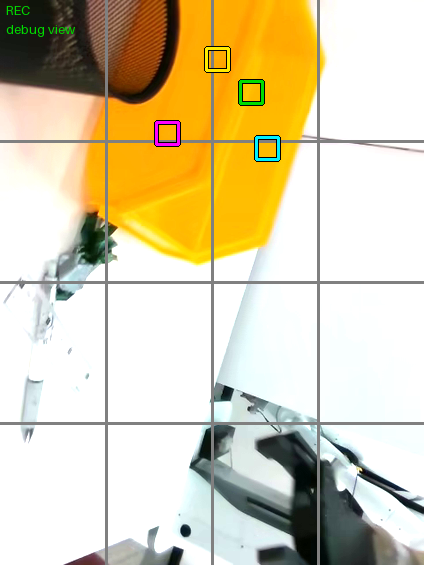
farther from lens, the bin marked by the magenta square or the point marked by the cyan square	The point marked by the cyan square.
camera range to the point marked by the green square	504 mm.
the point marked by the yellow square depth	373 mm.
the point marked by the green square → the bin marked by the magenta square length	159 mm.
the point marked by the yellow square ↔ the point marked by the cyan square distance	126 mm.
